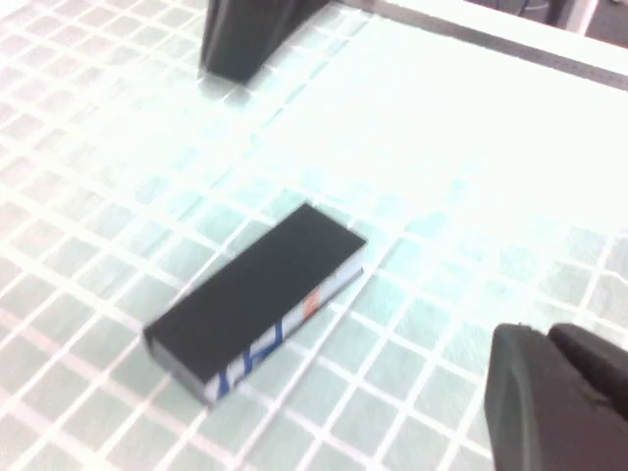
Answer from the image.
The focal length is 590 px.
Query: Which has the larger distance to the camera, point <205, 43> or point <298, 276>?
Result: Point <298, 276>.
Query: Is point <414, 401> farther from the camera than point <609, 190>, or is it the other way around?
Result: Point <609, 190>.
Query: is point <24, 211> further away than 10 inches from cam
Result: Yes.
